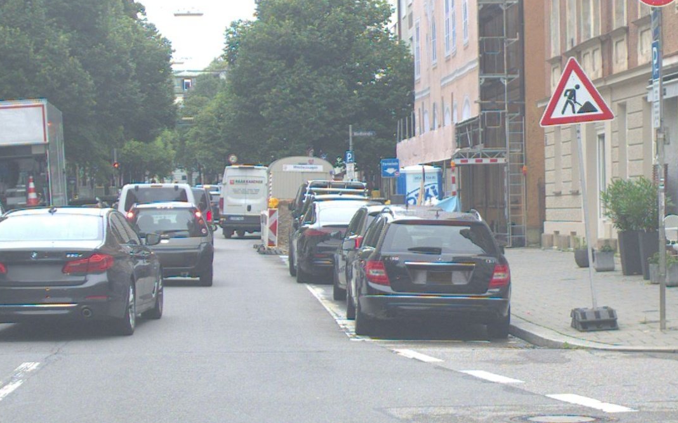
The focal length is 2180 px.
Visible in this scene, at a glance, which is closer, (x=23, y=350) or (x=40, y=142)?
(x=23, y=350)

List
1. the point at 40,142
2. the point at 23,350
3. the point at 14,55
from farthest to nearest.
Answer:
1. the point at 14,55
2. the point at 40,142
3. the point at 23,350

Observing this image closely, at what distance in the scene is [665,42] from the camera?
42.7 m

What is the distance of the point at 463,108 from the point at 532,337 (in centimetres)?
4420

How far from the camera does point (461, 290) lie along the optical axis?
23.9m

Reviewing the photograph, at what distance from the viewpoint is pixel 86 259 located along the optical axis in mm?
23432

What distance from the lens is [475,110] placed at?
64497 mm

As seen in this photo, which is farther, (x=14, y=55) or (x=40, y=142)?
(x=14, y=55)

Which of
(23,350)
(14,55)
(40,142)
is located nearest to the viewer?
(23,350)

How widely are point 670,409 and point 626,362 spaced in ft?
16.0

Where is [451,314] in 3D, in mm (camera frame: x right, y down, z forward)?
(1246, 1142, 24078)

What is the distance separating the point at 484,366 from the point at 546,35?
4017 centimetres

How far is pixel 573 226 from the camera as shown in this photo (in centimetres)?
5463

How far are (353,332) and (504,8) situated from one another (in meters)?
37.1

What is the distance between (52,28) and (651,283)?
37.9 m

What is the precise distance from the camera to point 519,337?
81.3ft

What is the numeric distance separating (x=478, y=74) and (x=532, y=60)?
1.69 m

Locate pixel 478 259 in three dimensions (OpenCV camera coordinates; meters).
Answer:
(1.55, 0.52, 24.03)

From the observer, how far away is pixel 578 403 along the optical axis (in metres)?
16.2

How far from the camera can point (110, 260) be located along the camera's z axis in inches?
930

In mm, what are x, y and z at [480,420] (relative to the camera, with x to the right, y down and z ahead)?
(975, 1428, 14894)

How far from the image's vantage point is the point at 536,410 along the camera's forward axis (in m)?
15.7
